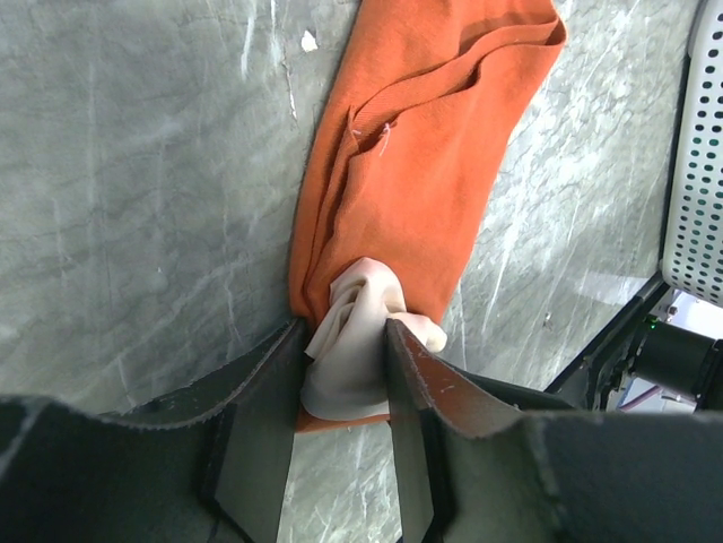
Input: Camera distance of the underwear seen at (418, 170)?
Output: Depth: 15.6 centimeters.
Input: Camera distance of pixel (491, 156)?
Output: Depth: 18.2 centimeters.
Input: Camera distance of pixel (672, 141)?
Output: Depth: 36.9 centimeters.
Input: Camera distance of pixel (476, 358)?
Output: Depth: 24.7 centimeters.
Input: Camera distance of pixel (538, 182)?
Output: Depth: 23.5 centimeters.
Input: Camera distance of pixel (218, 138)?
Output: Depth: 11.5 centimeters.
